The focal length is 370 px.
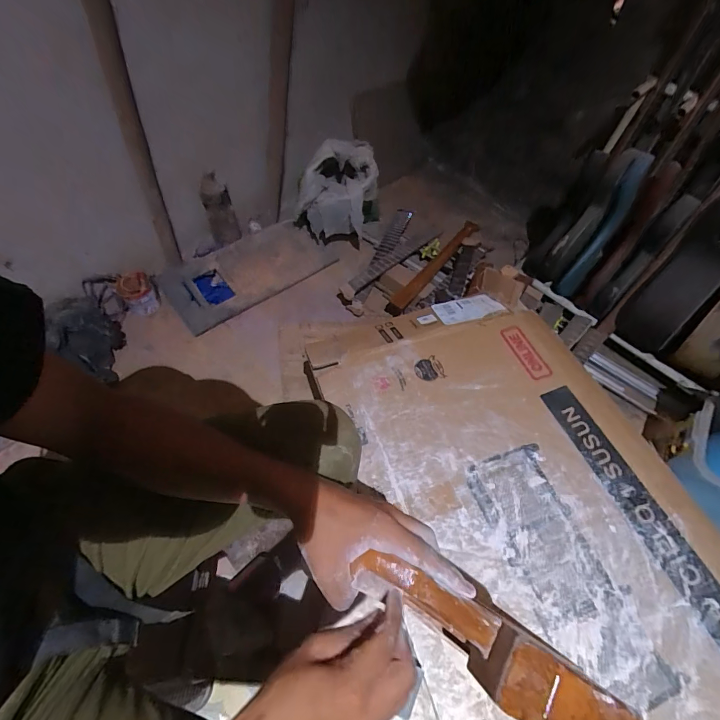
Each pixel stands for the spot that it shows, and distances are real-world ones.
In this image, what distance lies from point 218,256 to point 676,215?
146.4 cm

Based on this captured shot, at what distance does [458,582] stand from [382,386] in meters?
0.46

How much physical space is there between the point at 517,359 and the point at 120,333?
3.817 feet

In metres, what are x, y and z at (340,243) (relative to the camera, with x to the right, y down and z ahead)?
(-0.076, -0.462, 1.472)

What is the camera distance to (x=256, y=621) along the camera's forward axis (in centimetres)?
83.2

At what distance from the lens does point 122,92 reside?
94.5cm

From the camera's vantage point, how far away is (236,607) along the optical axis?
85.1cm

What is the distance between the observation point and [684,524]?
592 millimetres

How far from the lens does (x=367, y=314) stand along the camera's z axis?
1.35 m

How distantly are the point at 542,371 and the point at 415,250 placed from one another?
0.82 meters

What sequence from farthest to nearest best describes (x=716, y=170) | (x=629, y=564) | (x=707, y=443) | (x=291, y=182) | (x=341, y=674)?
(x=291, y=182) > (x=716, y=170) > (x=707, y=443) > (x=629, y=564) > (x=341, y=674)

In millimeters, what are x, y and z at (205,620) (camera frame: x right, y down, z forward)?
(-346, 581, 825)

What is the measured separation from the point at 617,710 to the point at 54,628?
0.45 m

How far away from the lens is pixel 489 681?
0.817ft

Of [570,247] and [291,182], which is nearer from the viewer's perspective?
[570,247]

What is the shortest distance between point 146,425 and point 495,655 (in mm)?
358

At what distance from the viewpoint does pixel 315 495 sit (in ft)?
1.10

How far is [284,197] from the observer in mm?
1475

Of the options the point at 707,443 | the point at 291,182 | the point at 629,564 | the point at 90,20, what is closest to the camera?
the point at 629,564

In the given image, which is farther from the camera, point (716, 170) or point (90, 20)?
point (716, 170)

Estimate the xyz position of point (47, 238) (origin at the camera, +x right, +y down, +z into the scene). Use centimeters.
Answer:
(-95.0, -36.9, 112.6)

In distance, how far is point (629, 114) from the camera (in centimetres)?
107.9
